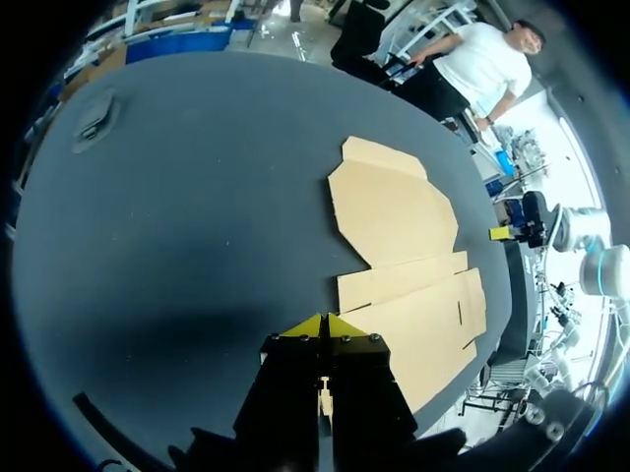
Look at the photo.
The box at (404,256) and the spot at (385,319) are 8.5 cm apart.
The Euclidean distance from the spot at (359,195) to the spot at (397,251) measures 8.3 cm.
The scene depth at the box at (404,256) is 25.2 cm.
A straight line from the spot at (449,354) to the spot at (220,376) would be 32.4 cm long.
As far as I can tell, the spot at (220,376) is 12.8 cm from the camera.
The spot at (333,110) lies at a distance from the spot at (229,250) of about 25.7 cm.
Between the spot at (229,250) and the spot at (385,319), the one more in the foreground is the spot at (229,250).
The depth of the spot at (359,195) is 24.3 cm.
